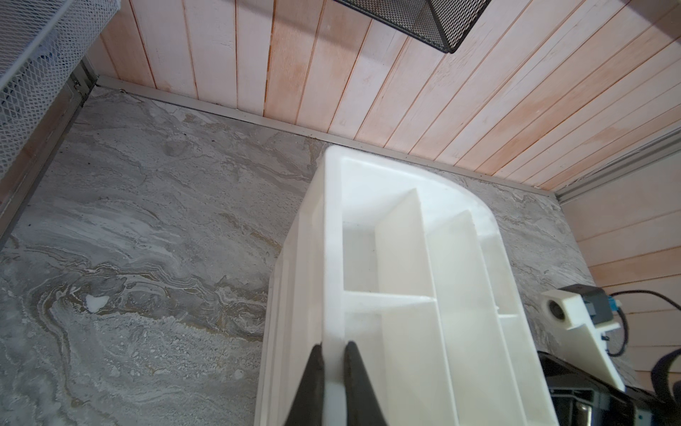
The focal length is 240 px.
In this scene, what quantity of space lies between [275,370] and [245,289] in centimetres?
18.1

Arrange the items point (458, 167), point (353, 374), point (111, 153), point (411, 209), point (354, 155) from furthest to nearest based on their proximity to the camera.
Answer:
point (458, 167) > point (111, 153) > point (411, 209) > point (354, 155) > point (353, 374)

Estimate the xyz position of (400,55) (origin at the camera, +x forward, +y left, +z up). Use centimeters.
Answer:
(39.6, -10.9, 25.2)

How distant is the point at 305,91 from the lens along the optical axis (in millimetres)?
441

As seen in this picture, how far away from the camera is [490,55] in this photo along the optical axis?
0.399 m

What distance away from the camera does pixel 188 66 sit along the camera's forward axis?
397 mm

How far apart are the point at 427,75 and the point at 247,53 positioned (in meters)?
0.309

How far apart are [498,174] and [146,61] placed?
0.809m

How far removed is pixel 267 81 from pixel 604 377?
0.556 meters

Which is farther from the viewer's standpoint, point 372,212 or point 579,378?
point 579,378

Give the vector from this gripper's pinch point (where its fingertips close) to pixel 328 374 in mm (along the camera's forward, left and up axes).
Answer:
(-13, 2, 0)

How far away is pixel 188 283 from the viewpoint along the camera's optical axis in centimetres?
30.7

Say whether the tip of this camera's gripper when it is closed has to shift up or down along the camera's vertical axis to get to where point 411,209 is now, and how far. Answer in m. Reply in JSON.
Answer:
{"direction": "up", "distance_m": 0.055}

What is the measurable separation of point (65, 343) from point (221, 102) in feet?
1.284

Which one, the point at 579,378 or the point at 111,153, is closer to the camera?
the point at 579,378

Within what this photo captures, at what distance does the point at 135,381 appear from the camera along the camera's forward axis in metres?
0.255

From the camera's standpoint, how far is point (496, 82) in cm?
43.8

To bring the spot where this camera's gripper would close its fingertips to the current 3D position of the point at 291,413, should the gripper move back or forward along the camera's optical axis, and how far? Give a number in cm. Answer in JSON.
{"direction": "back", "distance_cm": 3.2}

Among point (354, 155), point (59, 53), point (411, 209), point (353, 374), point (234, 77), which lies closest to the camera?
point (353, 374)

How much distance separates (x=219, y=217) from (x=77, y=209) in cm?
16.2

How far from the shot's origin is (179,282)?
11.97 inches

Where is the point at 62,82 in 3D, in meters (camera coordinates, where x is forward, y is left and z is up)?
(0.223, 0.254, 0.119)

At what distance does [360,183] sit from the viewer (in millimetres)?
148

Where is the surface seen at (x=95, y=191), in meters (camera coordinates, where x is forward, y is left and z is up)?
(0.314, 0.315, 0.032)

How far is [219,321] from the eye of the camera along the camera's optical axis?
0.301 metres

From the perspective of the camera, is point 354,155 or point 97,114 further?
point 97,114

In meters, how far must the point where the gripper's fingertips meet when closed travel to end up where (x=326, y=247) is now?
0.039
